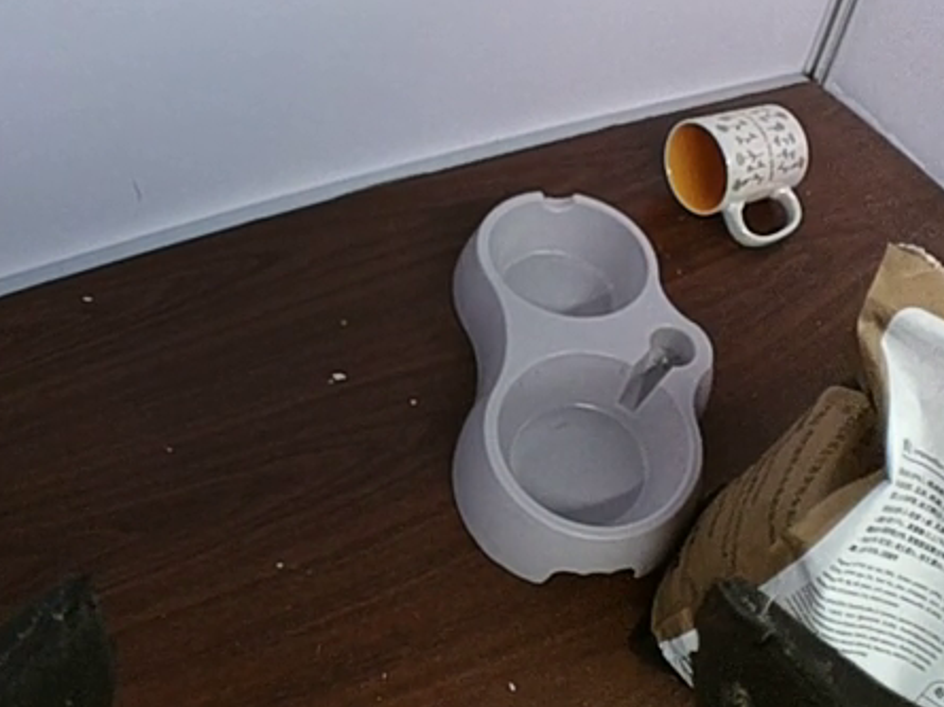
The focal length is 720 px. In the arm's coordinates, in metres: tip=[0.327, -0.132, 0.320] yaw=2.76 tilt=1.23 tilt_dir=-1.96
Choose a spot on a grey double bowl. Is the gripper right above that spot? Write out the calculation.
Grey double bowl: at (580, 387)
Going straight down, the gripper lands: below the picture
Error right in the picture: about 0.123 m
Error up in the picture: about 0.238 m
Picture right, in the arm's axes = (cos(yaw), sin(yaw)) = (cos(2.76), sin(2.76)) = (-0.928, 0.372)
Picture up, in the arm's axes = (-sin(yaw), cos(yaw)) = (-0.372, -0.928)
Move = error right * picture right + error up * picture up = 0.123 * (-0.928, 0.372) + 0.238 * (-0.372, -0.928) = (-0.203, -0.175) m
New position = tip + move = (0.327, -0.132) + (-0.203, -0.175) = (0.124, -0.307) m
Distance to move = sqrt((-0.203)^2 + (-0.175)^2) = 0.268 m
Lined up (within 0.02 m)? 0.268 >= 0.02, so no
